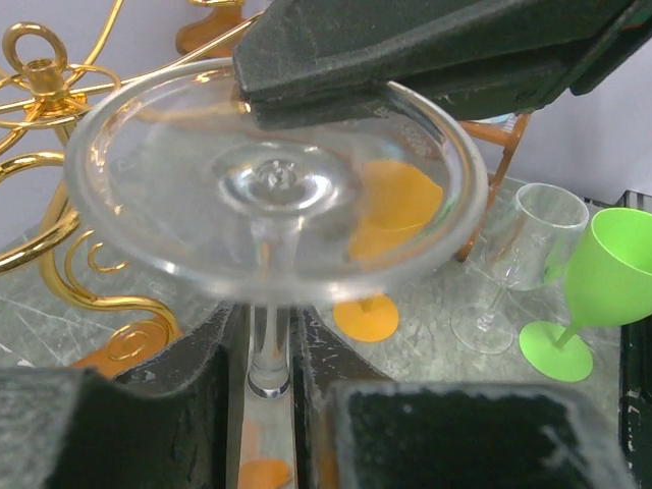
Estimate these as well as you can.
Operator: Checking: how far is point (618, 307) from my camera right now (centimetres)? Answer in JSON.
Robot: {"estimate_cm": 38.3}
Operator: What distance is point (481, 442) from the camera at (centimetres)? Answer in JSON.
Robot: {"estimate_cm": 3.2}
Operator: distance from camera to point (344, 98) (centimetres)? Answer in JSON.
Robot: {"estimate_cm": 9.6}
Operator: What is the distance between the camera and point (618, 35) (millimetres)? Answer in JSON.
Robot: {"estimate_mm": 105}
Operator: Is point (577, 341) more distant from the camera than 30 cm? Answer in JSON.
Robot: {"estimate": true}
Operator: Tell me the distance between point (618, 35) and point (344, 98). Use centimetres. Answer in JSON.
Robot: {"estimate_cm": 6.5}
